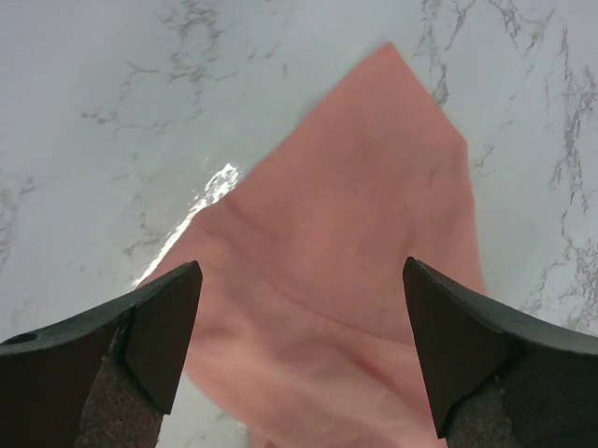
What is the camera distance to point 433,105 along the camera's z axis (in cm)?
22.9

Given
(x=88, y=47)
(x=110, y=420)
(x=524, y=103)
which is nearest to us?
(x=110, y=420)

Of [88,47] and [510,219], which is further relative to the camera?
[510,219]

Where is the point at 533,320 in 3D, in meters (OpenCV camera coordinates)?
(0.055, 0.023, 0.087)

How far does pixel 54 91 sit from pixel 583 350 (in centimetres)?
26.4

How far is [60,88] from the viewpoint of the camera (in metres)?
0.21

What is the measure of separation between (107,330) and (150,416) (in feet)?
0.12

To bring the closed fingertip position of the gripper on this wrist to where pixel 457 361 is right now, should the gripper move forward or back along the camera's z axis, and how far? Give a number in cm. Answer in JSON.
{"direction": "back", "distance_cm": 5.2}

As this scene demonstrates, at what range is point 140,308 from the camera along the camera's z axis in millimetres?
95

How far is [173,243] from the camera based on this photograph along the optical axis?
22.7cm

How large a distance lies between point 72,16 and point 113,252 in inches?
5.45

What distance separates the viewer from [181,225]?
0.23 metres

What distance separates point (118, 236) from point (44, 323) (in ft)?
0.24

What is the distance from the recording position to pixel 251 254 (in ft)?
0.76

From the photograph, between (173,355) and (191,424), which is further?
(191,424)

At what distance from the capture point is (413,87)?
0.23 metres

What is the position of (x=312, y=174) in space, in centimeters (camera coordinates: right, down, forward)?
(0.5, -3.2, 22.8)

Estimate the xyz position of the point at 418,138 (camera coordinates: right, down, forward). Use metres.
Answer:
(0.072, -0.055, 0.231)

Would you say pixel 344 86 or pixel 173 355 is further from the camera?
pixel 344 86

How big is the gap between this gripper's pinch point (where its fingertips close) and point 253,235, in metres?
0.09

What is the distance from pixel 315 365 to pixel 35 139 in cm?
22.1

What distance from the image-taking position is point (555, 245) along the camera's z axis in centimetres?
24.6

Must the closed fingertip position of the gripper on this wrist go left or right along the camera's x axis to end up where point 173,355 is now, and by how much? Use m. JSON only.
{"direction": "left", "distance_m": 0.041}

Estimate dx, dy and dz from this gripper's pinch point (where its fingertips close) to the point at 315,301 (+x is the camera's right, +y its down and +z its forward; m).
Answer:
(0.009, 0.030, 0.088)

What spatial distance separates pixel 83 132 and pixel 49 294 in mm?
103

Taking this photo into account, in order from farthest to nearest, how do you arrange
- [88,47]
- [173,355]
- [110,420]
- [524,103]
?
[524,103]
[88,47]
[173,355]
[110,420]

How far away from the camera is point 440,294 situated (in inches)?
4.31
